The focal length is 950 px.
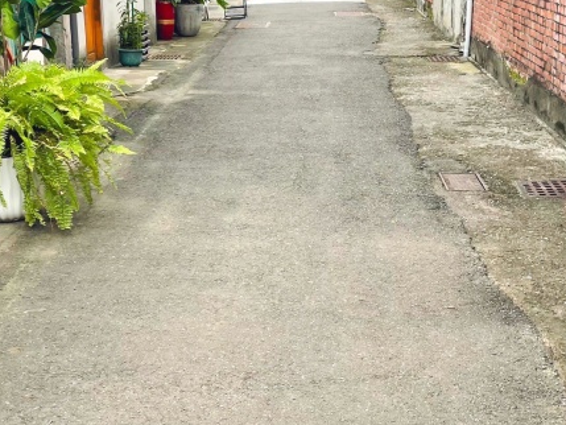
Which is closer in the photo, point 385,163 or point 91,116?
point 91,116

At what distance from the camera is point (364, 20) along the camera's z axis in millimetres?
19190

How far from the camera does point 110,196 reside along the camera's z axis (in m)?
7.09

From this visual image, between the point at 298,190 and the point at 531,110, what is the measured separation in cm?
365

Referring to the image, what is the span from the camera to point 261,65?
534 inches

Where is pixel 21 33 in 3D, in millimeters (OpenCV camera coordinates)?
(-2134, -1459, 7513)

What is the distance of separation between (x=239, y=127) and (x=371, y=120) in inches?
53.0

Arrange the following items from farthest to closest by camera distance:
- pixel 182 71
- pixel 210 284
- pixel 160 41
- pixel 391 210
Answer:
1. pixel 160 41
2. pixel 182 71
3. pixel 391 210
4. pixel 210 284

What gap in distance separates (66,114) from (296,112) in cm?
428

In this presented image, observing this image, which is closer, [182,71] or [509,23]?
[509,23]

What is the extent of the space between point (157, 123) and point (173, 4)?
7.75m

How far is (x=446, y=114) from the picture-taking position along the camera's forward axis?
9868 millimetres

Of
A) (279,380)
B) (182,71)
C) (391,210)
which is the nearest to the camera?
(279,380)

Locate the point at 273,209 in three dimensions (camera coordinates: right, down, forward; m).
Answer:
(-0.07, -0.03, 6.71)

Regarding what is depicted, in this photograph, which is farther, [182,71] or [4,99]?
[182,71]

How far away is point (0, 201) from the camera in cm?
636

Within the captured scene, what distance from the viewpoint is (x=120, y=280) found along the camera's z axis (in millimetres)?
5399

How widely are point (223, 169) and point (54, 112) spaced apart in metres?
2.06

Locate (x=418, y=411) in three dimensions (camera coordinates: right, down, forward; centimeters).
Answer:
(55, 80, 396)

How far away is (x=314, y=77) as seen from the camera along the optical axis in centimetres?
1239

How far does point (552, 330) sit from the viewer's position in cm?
473

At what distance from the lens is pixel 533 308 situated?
4.99 metres

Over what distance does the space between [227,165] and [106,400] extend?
13.5ft
